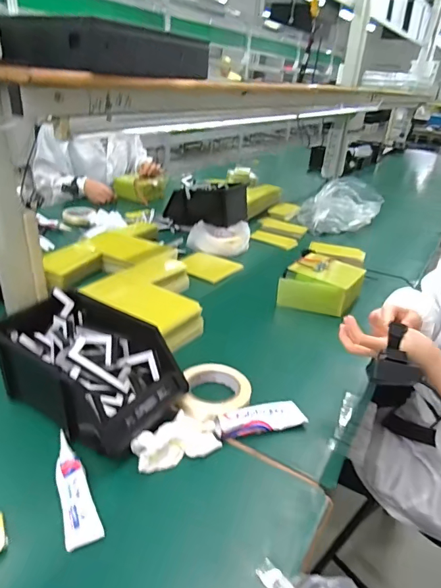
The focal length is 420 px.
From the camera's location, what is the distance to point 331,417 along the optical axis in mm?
629

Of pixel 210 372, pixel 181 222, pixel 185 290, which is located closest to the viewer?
pixel 210 372

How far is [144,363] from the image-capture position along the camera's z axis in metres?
0.611

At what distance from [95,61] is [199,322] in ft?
1.540

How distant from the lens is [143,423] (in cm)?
55.8

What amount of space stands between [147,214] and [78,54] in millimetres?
783

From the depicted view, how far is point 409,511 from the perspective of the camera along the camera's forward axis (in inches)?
29.19

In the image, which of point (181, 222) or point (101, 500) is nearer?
point (101, 500)

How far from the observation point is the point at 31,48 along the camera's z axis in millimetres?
675

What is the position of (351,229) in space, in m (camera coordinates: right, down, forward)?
(0.459, -0.224, 1.461)

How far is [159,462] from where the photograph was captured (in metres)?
0.534

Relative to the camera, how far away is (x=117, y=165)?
5.670 ft

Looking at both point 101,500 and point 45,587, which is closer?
point 45,587

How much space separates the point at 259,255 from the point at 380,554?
928 millimetres

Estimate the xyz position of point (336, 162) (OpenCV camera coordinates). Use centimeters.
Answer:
(57.6, -65.1, 207.3)

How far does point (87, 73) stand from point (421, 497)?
2.905ft

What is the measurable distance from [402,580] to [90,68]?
1.389 meters

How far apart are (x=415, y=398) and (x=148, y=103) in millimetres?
741

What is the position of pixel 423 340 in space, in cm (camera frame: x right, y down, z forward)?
(29.3, 6.7, 60.3)

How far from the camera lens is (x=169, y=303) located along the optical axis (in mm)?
807

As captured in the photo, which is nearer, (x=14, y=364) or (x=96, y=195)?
(x=14, y=364)

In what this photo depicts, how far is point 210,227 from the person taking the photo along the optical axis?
1265mm

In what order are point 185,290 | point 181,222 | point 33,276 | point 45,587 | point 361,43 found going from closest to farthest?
1. point 45,587
2. point 33,276
3. point 185,290
4. point 181,222
5. point 361,43
